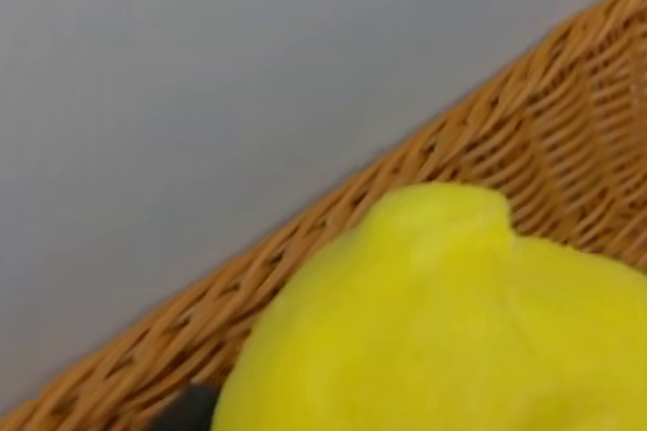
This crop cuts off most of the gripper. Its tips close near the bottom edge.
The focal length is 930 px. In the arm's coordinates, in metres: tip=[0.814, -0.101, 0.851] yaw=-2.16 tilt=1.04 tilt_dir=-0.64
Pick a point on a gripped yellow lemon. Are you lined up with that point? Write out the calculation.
Gripped yellow lemon: at (488, 424)
Spot straight below the gripper: (466, 411)
Gap right in the image ≈ -0.003 m
Gap up in the image ≈ -0.020 m
Image right, in the arm's axes = (cos(yaw), sin(yaw)) = (cos(-2.16), sin(-2.16)) = (-0.556, -0.831)
Image up, in the arm's axes = (-sin(yaw), cos(yaw)) = (0.831, -0.556)
Move = gap right × image right + gap up × image up = -0.003 × (-0.556, -0.831) + (-0.020) × (0.831, -0.556) = (-0.015, 0.014) m
Goal = tip + move = (0.814, -0.101) + (-0.015, 0.014) = (0.799, -0.087) m
Length of the move = √((-0.015)² + 0.014²) = 0.021 m
Lined up (within 0.02 m)? 0.021 ≥ 0.02, so no
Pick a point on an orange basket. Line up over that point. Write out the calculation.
Orange basket: at (615, 118)
Spot straight below the gripper: (466, 411)
Gap right in the image ≈ 0.055 m
Gap up in the image ≈ 0.123 m
Image right, in the arm's axes = (cos(yaw), sin(yaw)) = (cos(-2.16), sin(-2.16)) = (-0.556, -0.831)
Image up, in the arm's axes = (-sin(yaw), cos(yaw)) = (0.831, -0.556)
Move = gap right × image right + gap up × image up = 0.055 × (-0.556, -0.831) + 0.123 × (0.831, -0.556) = (0.072, -0.114) m
Goal = tip + move = (0.814, -0.101) + (0.072, -0.114) = (0.886, -0.215) m
Length of the move = √(0.072² + (-0.114)²) = 0.135 m
Already lined up (within 0.02 m)? 0.135 ≥ 0.02, so no
